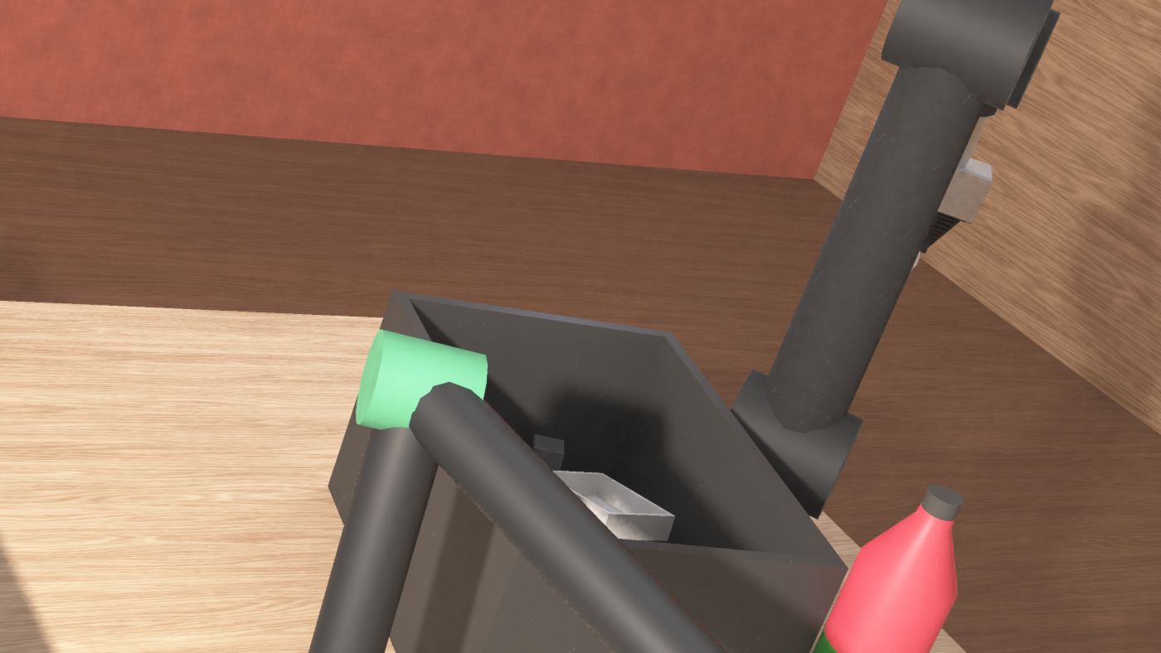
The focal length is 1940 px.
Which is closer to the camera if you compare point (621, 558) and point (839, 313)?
Point (621, 558)

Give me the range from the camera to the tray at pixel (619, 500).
About 186 cm

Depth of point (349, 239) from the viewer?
About 400 cm

